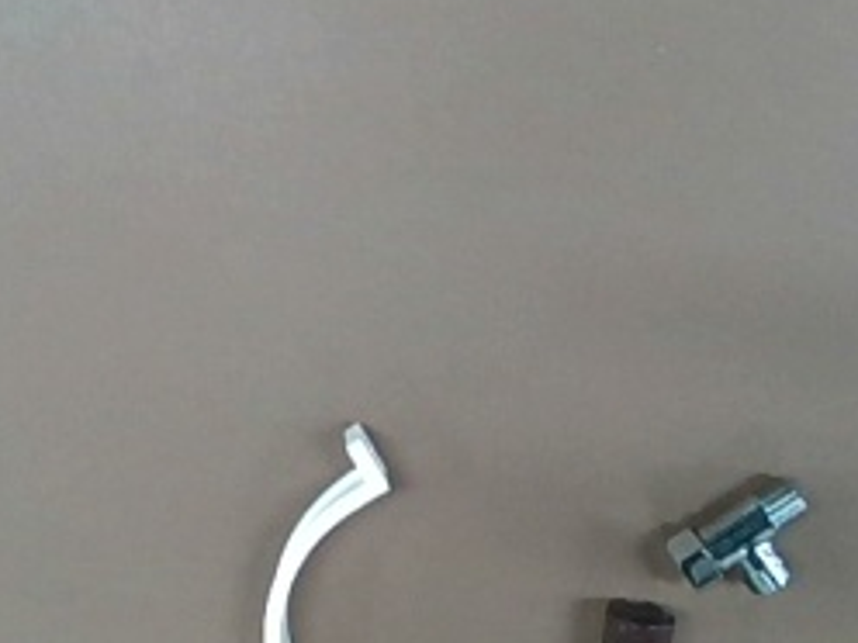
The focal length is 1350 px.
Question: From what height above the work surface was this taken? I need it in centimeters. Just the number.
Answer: 57.0

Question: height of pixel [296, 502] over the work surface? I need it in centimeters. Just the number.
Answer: 0.0

